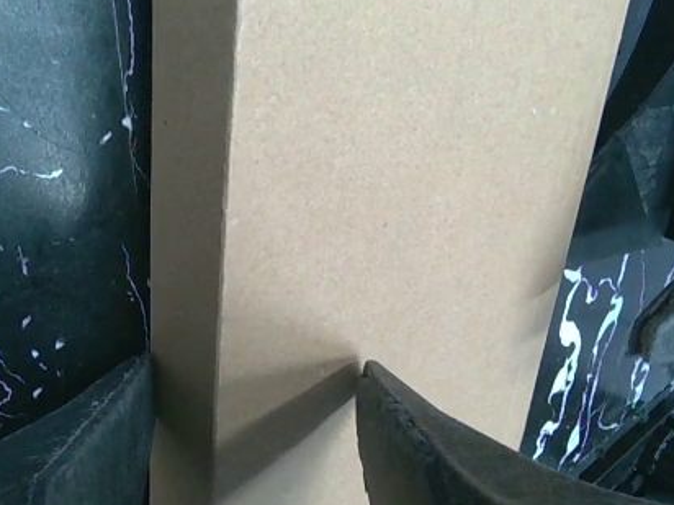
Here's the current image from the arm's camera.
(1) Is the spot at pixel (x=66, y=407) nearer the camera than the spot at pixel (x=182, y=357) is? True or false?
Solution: True.
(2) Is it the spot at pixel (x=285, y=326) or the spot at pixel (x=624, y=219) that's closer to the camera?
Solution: The spot at pixel (x=285, y=326).
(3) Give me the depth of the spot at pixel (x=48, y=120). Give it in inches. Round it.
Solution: About 4in.
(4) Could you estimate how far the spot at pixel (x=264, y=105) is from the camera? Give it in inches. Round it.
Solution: About 4in.
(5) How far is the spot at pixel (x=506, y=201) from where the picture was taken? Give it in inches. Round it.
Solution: About 7in.
